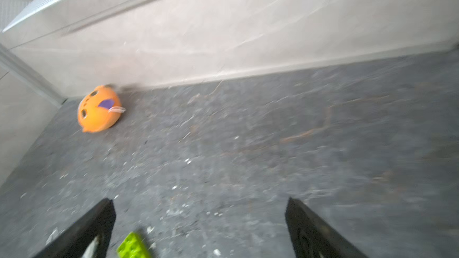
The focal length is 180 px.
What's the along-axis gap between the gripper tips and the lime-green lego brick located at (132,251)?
9.1 cm forward.
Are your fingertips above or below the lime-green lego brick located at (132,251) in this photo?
Above.
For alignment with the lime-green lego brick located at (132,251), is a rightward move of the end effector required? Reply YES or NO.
NO
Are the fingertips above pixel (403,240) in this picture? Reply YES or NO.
YES.
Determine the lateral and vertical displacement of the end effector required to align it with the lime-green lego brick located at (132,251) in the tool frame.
11.4 cm left, 23.1 cm down.
